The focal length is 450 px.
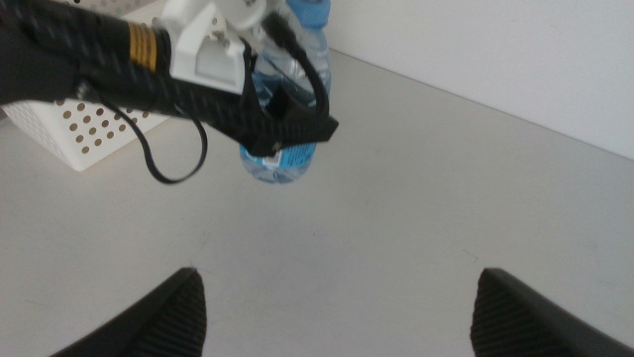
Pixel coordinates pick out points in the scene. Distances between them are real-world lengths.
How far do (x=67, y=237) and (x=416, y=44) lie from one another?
445 millimetres

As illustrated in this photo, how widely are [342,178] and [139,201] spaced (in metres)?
0.219

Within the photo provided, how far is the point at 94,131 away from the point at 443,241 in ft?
1.247

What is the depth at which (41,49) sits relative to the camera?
235 millimetres

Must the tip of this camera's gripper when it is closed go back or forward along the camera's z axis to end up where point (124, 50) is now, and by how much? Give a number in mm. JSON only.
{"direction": "forward", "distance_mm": 142}

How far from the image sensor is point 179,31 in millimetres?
275

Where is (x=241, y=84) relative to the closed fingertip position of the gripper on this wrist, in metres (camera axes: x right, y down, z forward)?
(-0.054, -0.098, 0.186)

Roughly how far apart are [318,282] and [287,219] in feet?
0.266

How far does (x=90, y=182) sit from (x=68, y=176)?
0.104 ft

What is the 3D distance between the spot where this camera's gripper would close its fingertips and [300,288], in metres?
0.279

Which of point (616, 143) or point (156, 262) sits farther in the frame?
point (616, 143)

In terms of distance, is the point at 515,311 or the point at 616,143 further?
the point at 616,143

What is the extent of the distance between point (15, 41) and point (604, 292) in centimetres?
44.4

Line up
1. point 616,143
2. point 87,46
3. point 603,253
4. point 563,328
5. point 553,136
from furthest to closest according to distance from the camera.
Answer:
1. point 553,136
2. point 616,143
3. point 603,253
4. point 87,46
5. point 563,328

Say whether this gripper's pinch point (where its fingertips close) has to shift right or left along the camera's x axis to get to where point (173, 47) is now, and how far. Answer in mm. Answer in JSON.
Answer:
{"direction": "left", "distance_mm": 91}

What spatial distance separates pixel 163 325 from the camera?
3.66 inches

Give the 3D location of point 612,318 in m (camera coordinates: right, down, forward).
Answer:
(0.235, 0.107, 0.348)

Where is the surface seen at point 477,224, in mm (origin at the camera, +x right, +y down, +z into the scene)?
(160, 41, 428)

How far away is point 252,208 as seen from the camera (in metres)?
0.465

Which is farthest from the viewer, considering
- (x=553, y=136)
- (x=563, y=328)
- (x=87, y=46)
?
(x=553, y=136)

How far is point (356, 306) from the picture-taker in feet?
1.227

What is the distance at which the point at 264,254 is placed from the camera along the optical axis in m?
0.419

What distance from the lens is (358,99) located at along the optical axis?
23.45 inches

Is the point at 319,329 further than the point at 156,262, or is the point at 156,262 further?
the point at 156,262

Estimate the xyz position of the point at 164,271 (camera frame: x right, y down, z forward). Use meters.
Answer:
(-0.133, 0.082, 0.410)

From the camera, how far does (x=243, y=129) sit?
0.310 metres

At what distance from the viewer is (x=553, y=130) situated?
513mm
